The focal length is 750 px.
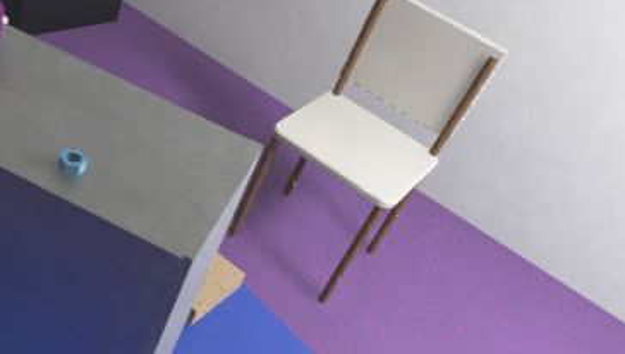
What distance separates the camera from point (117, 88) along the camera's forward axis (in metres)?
0.676

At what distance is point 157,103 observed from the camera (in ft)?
2.234

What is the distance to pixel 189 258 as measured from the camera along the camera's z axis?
540 millimetres

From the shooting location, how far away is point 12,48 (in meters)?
0.661

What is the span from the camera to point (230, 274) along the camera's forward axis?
125.1 centimetres
